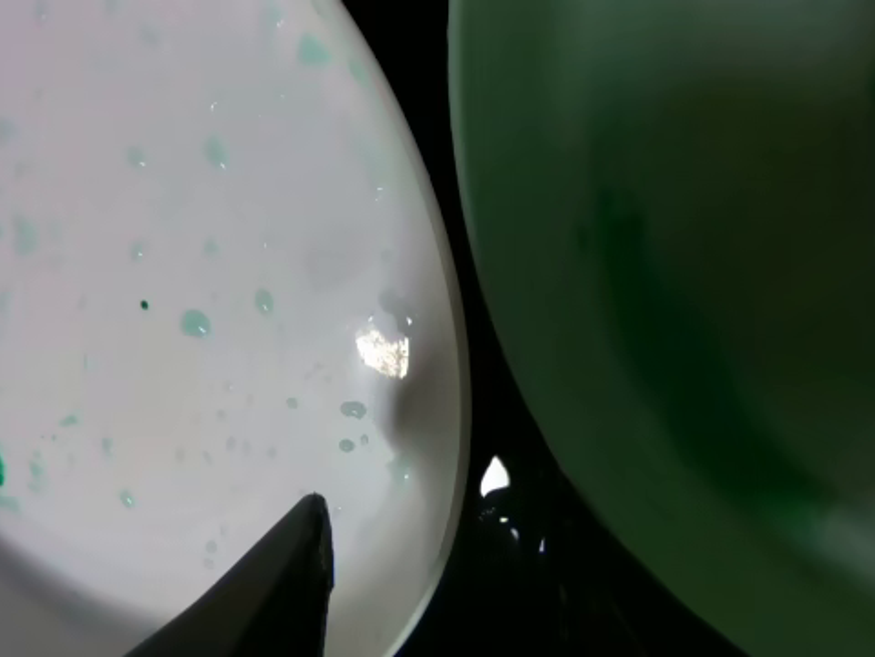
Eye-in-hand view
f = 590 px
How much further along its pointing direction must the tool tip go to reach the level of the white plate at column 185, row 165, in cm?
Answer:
Still 3.0 centimetres.
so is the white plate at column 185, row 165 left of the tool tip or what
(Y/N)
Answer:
Y
